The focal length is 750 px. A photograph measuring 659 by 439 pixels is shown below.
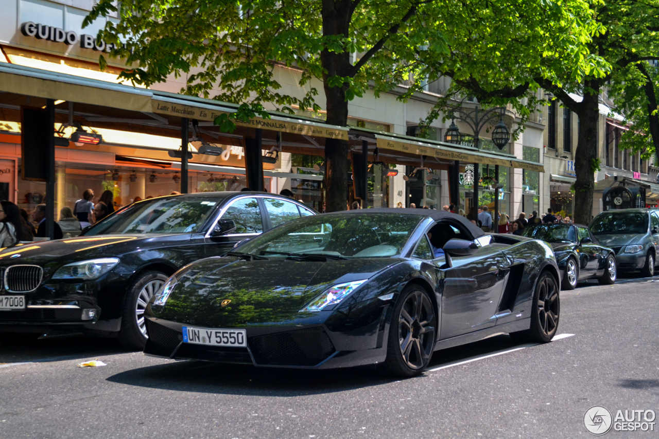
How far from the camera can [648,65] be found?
2589cm

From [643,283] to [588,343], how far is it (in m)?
9.81

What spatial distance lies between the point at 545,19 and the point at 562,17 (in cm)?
41

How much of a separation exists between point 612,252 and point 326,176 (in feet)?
23.6

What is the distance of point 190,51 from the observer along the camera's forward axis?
43.5ft

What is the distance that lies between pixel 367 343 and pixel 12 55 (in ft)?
44.8

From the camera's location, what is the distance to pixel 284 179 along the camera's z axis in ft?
72.6

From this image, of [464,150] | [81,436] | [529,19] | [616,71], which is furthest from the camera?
[616,71]

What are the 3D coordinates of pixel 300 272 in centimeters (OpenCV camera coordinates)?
(-20, 38, 535)

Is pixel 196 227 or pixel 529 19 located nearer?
pixel 196 227

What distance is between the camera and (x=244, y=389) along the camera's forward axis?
5035mm

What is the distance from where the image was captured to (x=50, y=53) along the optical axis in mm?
16641

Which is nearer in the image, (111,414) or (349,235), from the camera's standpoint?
(111,414)

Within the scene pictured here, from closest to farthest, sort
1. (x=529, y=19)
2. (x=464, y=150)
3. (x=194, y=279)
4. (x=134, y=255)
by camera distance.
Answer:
(x=194, y=279) → (x=134, y=255) → (x=529, y=19) → (x=464, y=150)

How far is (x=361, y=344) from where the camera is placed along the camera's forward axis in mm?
5000

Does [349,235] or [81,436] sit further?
[349,235]

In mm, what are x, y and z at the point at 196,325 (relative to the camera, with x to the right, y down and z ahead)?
(-890, 709, 5055)

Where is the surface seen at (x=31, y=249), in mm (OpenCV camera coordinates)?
(-2682, 269, 6777)

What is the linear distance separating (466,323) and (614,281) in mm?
12415

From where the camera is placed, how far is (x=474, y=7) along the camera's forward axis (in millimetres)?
14695

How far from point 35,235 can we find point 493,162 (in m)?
11.3

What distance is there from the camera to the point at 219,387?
512 centimetres

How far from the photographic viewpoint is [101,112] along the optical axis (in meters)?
12.1
